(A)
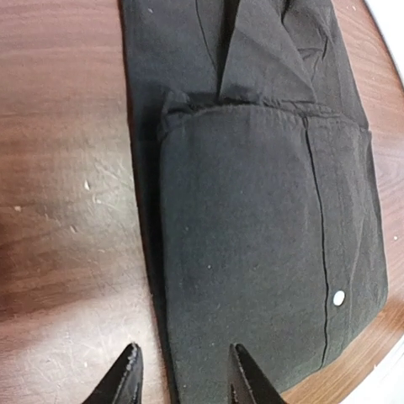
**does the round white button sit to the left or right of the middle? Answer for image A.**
Right

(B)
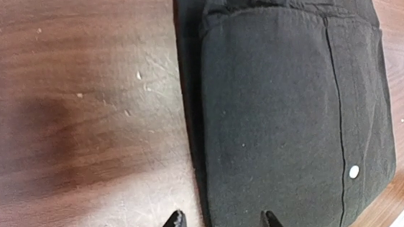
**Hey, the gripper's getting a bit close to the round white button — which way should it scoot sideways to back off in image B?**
Left

